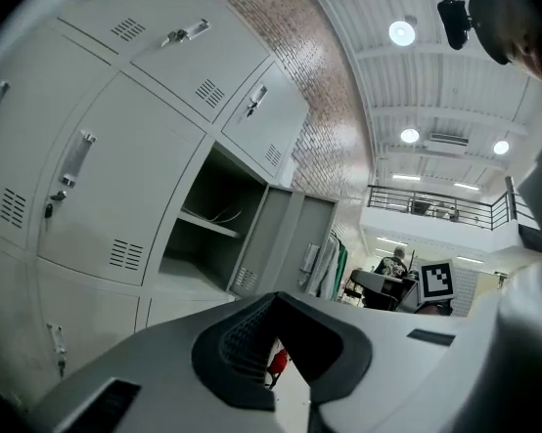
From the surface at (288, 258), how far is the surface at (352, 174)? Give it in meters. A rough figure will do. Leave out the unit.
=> 3.16
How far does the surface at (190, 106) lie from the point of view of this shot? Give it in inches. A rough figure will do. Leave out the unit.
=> 11
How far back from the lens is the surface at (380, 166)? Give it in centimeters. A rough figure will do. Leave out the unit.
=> 543
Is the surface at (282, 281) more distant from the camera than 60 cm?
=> no
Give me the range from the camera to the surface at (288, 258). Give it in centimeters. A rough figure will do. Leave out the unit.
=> 45
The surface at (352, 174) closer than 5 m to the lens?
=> yes
